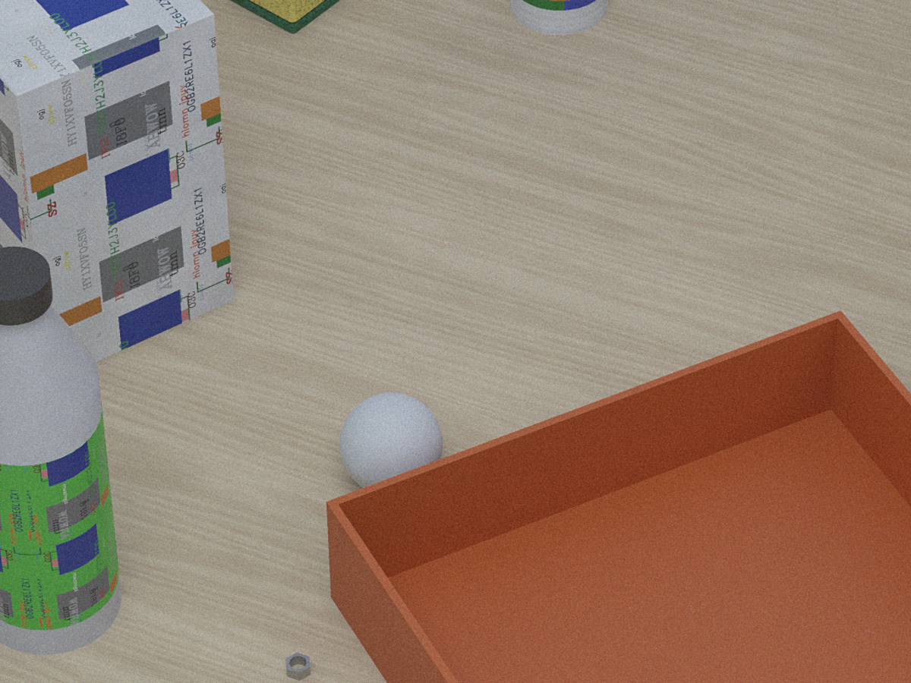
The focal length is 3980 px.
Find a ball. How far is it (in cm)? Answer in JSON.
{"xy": [389, 438], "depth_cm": 164.6}
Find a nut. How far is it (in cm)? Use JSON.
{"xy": [297, 661], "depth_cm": 160.7}
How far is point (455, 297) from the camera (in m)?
1.762
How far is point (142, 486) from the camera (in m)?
1.681
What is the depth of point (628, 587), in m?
1.633
